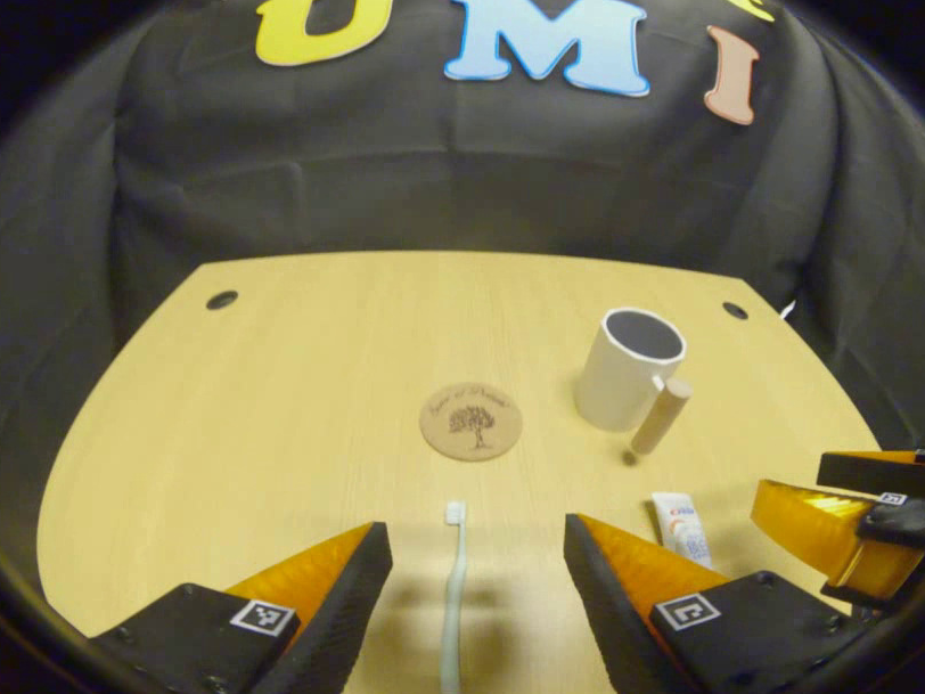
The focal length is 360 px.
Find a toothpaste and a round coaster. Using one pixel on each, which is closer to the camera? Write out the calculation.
Toothpaste: pixel (685, 540), depth ≈ 22.8 cm
Round coaster: pixel (467, 415), depth ≈ 34.5 cm
Depths: 22.8 < 34.5
Closer: toothpaste
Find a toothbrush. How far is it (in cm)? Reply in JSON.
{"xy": [452, 506], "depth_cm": 26.8}
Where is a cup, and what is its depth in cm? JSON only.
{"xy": [629, 358], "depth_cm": 28.1}
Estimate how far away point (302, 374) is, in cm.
36.9
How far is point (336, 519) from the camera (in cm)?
25.0
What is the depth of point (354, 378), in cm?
37.1
